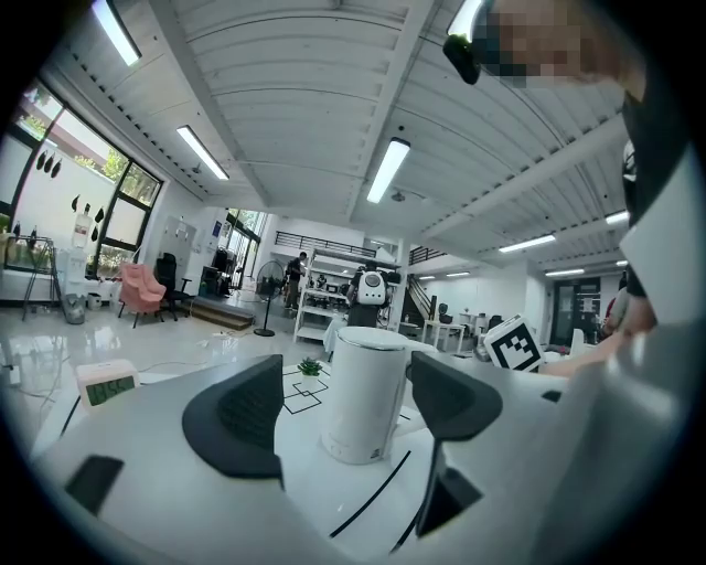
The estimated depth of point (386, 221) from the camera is 3.666 m.
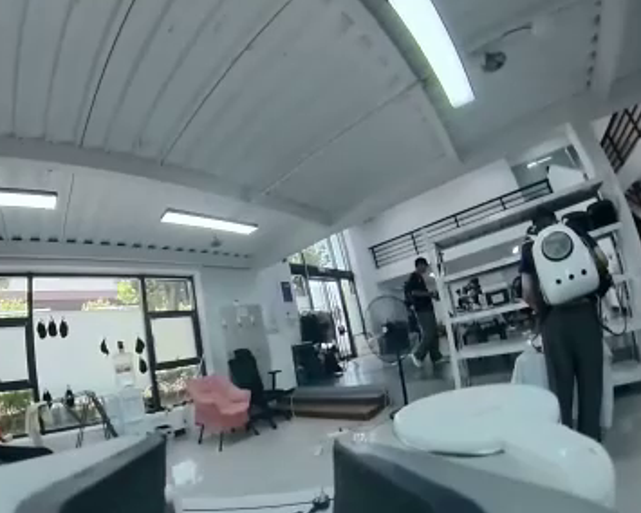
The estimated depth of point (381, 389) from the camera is 3.383 m.
